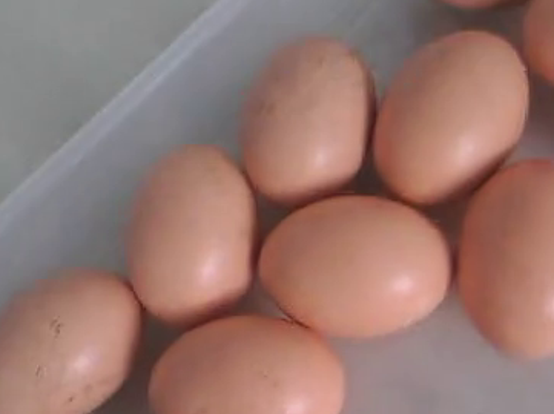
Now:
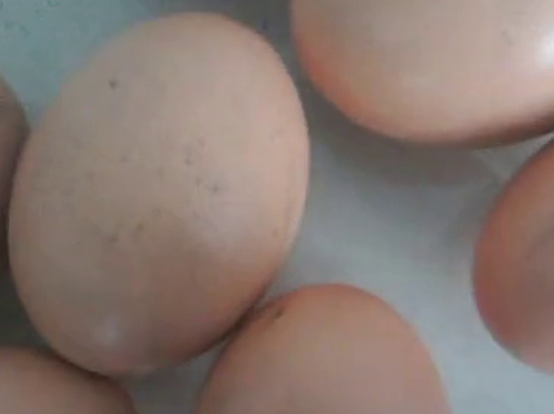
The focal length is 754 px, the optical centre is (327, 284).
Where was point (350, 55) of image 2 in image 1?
[543, 29]
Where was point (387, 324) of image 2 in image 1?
out of view
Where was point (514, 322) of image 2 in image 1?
out of view
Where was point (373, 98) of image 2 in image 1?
out of view
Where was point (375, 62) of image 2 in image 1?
out of view
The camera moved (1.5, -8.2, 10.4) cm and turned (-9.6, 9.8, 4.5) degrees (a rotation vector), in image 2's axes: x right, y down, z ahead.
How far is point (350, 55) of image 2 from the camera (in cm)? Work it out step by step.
Same point in image 1: (543, 29)
Lens distortion: small
With the camera's turn undone = (543, 29) rotated by (9.6, -9.8, -4.5) degrees = (393, -123)
Disparity in y = -123 − 55 = -178 px
Pixels from centre = -123 − 284 = -407 px
Depth = (focal length × move down − pixels from centre × move ahead) ÷ disparity = (754 × (-8.2) − (-407) × 10.4) ÷ (-178) = (-6182.8 − (-4232.8)) ÷ (-178) = -1950 ÷ (-178) = 11.0 cm
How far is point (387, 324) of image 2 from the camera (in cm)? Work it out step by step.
Same point in image 1: out of view, so can't triangulate
Estimated depth ≈ 11.6 cm
